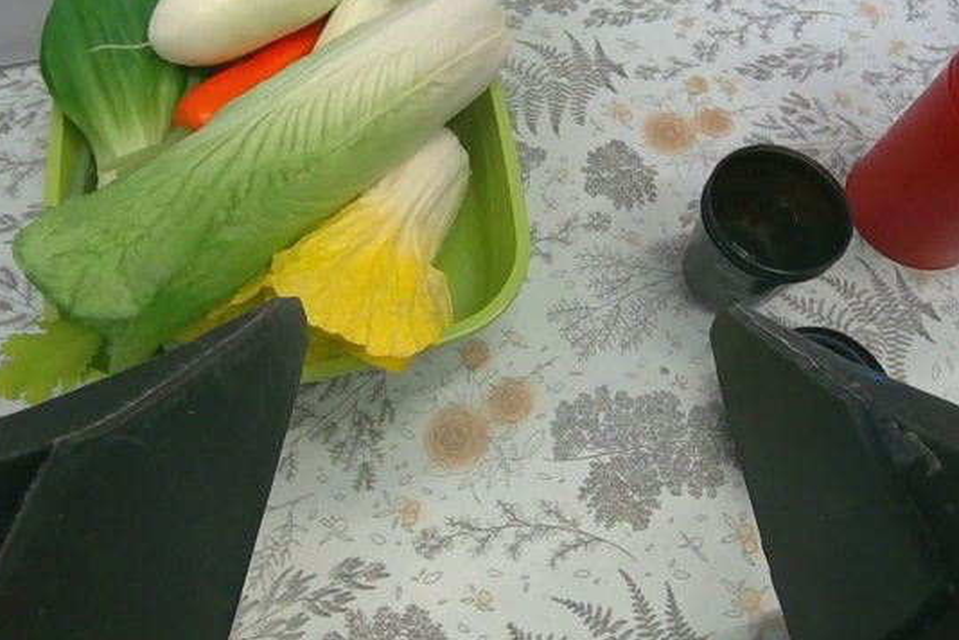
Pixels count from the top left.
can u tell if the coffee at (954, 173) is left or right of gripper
With respect to the fingers, the coffee at (954, 173) is located on the right.
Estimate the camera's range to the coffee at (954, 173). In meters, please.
The coffee at (954, 173) has a depth from the camera of 0.440 m.
